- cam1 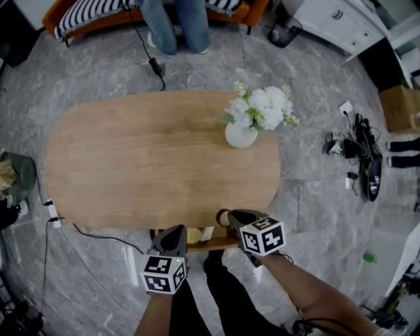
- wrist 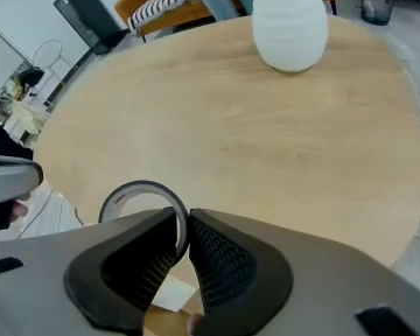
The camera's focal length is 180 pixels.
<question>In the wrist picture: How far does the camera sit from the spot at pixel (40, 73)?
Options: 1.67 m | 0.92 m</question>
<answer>1.67 m</answer>
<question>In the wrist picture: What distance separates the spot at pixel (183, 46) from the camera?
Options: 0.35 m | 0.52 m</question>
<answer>0.35 m</answer>
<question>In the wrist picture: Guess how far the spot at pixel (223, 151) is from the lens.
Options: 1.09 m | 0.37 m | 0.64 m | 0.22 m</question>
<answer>0.22 m</answer>
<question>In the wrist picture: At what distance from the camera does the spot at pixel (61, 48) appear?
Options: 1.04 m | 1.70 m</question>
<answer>1.70 m</answer>
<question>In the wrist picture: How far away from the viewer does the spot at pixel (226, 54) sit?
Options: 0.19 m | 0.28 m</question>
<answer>0.28 m</answer>
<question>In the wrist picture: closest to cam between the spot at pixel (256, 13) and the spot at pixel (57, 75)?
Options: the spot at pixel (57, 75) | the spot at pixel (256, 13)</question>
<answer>the spot at pixel (256, 13)</answer>
